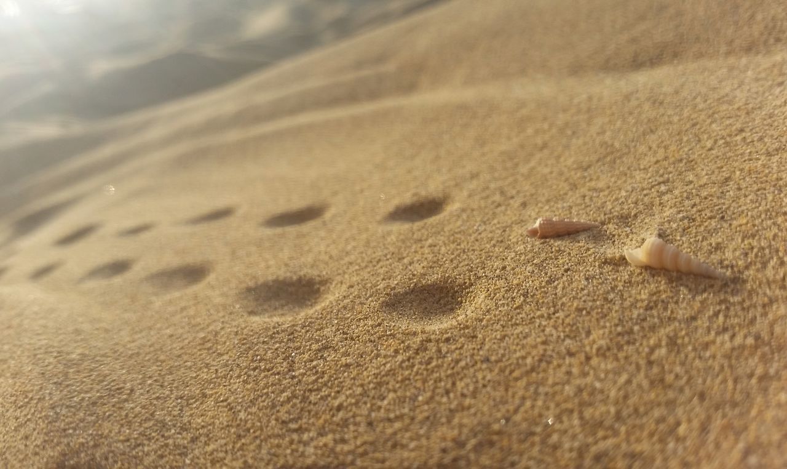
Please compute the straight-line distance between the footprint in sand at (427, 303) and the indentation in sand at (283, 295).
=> 43 mm.
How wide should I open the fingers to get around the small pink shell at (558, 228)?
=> 4 mm.
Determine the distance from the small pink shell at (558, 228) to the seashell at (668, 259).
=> 31 mm.
